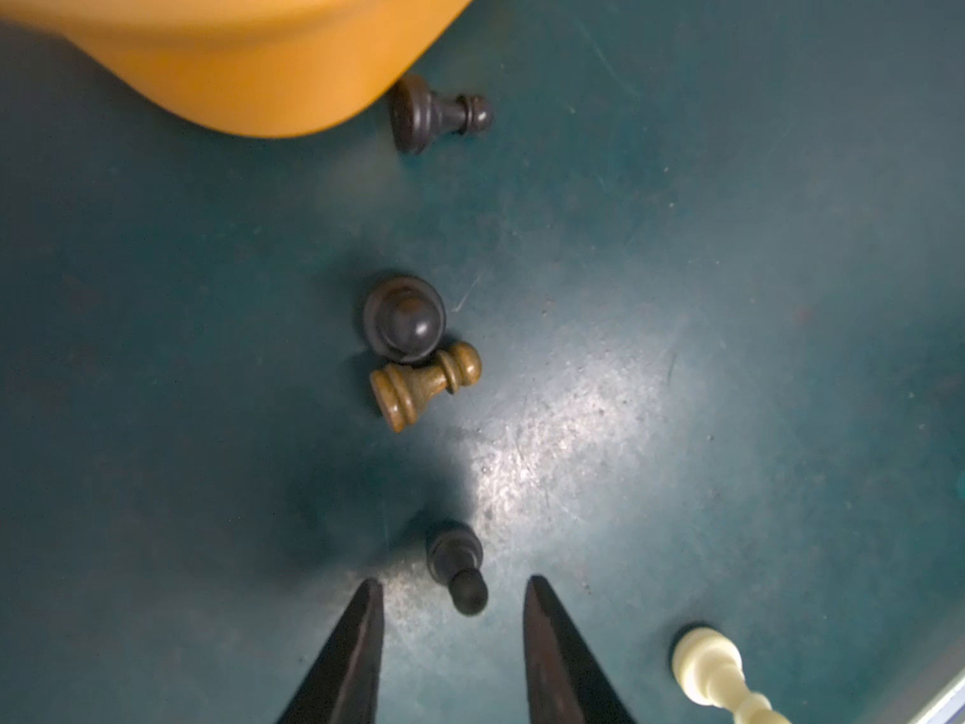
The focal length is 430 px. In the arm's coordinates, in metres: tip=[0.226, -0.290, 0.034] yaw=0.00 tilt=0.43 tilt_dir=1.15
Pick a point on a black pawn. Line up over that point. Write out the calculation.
Black pawn: pixel (455, 548)
Spot straight below the gripper: (448, 598)
Gap right in the picture ≈ 0.004 m
Gap up in the picture ≈ 0.005 m
Picture right, in the arm's axes = (cos(yaw), sin(yaw)) = (cos(0.00), sin(0.00)) = (1.000, 0.000)
Picture up, in the arm's axes = (-sin(yaw), cos(yaw)) = (0.000, 1.000)
Move = gap right · picture right + gap up · picture up = 0.004 · (1.000, 0.000) + 0.005 · (0.000, 1.000) = (0.004, 0.005) m
Target = tip + move = (0.226, -0.290) + (0.004, 0.005) = (0.230, -0.285) m
Length of the move = √(0.004² + 0.005²) = 0.006 m
Lined up to begin with (within 0.02 m)? 0.006 < 0.02, so yes
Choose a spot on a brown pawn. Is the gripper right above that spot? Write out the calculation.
Brown pawn: pixel (404, 387)
Spot straight below the gripper: (448, 598)
Gap right in the picture ≈ -0.009 m
Gap up in the picture ≈ 0.046 m
Picture right, in the arm's axes = (cos(yaw), sin(yaw)) = (cos(0.00), sin(0.00)) = (1.000, 0.000)
Picture up, in the arm's axes = (-sin(yaw), cos(yaw)) = (0.000, 1.000)
Move = gap right · picture right + gap up · picture up = -0.009 · (1.000, 0.000) + 0.046 · (0.000, 1.000) = (-0.009, 0.046) m
Target = tip + move = (0.226, -0.290) + (-0.009, 0.046) = (0.217, -0.244) m
Length of the move = √((-0.009)² + 0.046²) = 0.047 m
Lined up (within 0.02 m)? 0.047 ≥ 0.02, so no
